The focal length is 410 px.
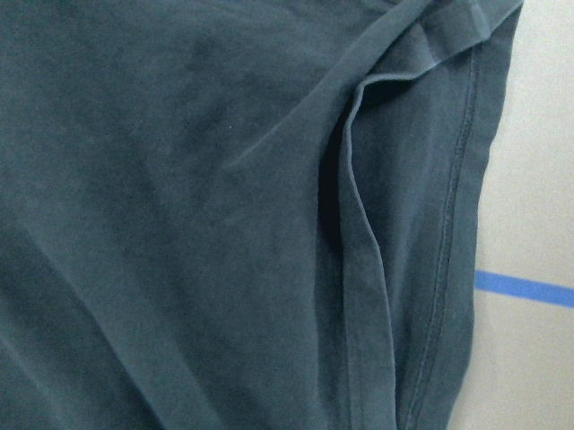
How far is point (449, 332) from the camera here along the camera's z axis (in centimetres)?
20.1

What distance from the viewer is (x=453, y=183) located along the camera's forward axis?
0.21 metres

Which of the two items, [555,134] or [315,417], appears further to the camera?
[555,134]

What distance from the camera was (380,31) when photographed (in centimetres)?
21.7

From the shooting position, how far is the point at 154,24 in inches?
8.52

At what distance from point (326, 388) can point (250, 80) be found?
0.16 meters

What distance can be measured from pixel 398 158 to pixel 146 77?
0.14 metres

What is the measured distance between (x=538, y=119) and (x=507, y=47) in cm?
4.3

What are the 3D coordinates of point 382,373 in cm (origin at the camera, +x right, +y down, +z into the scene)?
(4.5, 7.6, 19.7)

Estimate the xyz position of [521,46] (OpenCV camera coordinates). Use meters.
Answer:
(0.128, -0.092, 0.227)

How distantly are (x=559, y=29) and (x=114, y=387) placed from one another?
29.7 cm

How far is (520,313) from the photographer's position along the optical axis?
21.2cm

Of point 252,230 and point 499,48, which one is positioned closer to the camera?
point 252,230

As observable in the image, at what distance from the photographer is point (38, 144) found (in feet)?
0.66

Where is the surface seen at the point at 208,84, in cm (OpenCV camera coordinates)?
(-4.1, -6.7, 21.4)

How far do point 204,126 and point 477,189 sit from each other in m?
0.14

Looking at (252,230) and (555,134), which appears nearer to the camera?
(252,230)

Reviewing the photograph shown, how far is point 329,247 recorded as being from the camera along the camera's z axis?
207 millimetres

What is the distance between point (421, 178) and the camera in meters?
0.21

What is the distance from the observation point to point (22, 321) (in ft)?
0.62

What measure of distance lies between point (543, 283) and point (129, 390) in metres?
0.21
